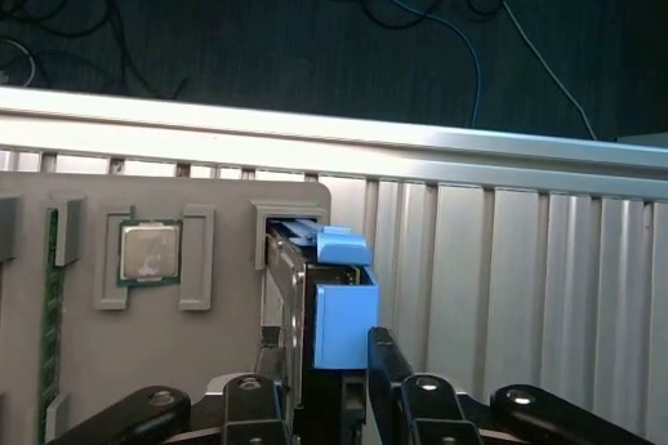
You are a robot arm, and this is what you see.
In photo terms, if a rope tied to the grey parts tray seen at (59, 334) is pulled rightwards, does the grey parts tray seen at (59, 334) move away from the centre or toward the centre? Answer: toward the centre
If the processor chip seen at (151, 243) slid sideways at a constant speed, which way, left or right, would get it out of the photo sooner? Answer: left
